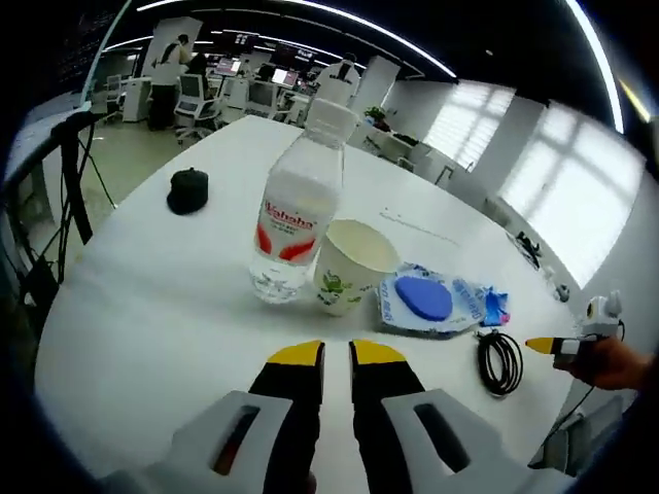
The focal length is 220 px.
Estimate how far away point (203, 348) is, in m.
0.140
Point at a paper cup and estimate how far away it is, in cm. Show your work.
Position in the image: (353, 242)
Edge pixels: (316, 288), (378, 233)
Size in pixels = √((378 - 316)² + (288 - 233)²) = 83 px
Real size ≈ 8.2 cm
Distance = focal length · real size / size in pixels = 220 · 8.2 / 83 = 21.7 cm
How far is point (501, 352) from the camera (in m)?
0.259
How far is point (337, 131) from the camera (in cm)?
12.2
